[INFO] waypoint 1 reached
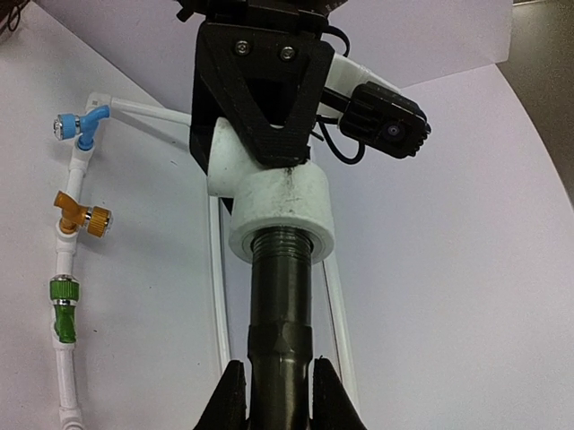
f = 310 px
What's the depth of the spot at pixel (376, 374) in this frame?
23.7 inches.

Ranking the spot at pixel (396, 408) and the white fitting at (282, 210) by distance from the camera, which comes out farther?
The spot at pixel (396, 408).

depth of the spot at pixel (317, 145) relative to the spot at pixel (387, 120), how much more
27.6 inches.

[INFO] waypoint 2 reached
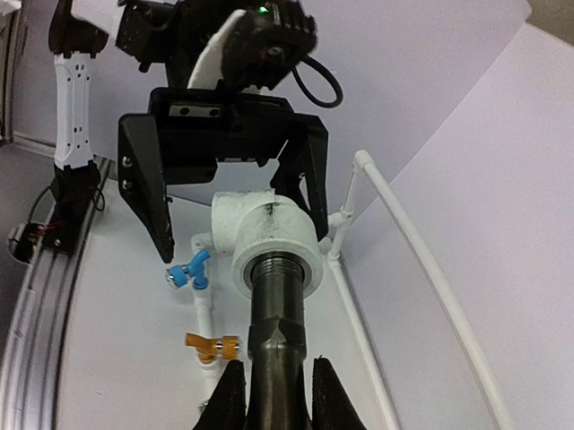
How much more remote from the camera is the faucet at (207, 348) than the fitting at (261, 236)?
11.7 inches.

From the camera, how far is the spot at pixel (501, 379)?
18.6 inches.

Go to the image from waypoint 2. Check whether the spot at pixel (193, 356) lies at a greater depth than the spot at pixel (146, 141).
Yes.

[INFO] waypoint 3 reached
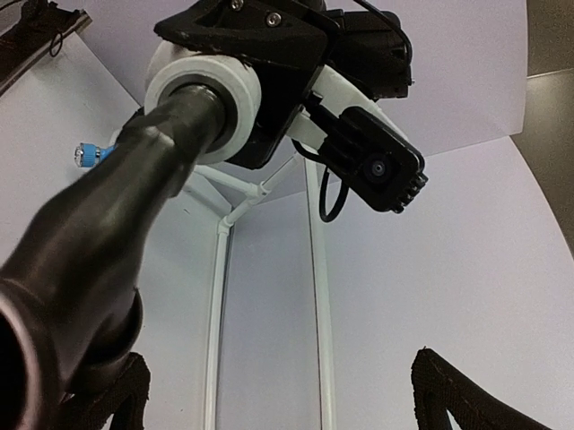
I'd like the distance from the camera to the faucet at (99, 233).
1.7 inches.

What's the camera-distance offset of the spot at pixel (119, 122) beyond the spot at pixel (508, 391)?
7.0 inches.

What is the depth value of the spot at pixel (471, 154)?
30.9 inches.

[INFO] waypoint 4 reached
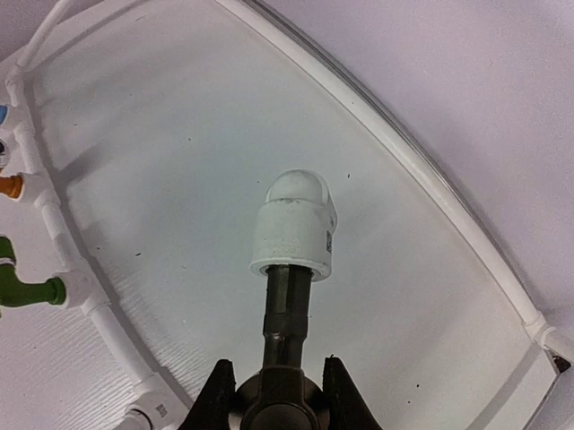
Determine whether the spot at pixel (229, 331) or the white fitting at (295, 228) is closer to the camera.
The white fitting at (295, 228).

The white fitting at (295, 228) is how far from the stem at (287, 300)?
1.2 inches.

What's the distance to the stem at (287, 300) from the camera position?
4.8 inches.

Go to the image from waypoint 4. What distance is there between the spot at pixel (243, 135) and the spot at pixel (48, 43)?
19.4 inches.

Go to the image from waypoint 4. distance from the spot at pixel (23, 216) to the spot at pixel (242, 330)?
13.1 inches.

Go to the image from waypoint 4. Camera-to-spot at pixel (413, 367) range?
12.2 inches.

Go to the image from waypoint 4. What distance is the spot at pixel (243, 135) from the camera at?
15.4 inches.

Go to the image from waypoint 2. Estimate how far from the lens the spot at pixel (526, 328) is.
18.3 inches.

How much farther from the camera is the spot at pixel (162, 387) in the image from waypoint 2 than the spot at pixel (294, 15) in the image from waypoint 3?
12.0 inches.

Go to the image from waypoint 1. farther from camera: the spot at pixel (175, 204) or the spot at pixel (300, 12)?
The spot at pixel (175, 204).

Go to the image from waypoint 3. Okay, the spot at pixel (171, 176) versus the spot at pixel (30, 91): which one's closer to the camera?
The spot at pixel (171, 176).

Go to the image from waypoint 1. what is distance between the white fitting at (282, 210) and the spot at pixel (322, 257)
1.1 inches.

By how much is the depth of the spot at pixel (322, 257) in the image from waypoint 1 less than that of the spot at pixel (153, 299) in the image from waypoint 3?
19.0 inches.

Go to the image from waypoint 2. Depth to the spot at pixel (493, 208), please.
23.8 inches.

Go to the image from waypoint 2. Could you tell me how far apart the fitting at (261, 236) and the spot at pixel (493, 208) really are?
27.7 inches.

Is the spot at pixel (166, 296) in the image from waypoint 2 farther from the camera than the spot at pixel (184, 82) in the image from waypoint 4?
Yes.

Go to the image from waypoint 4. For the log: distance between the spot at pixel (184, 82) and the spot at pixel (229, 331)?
13.7 inches.

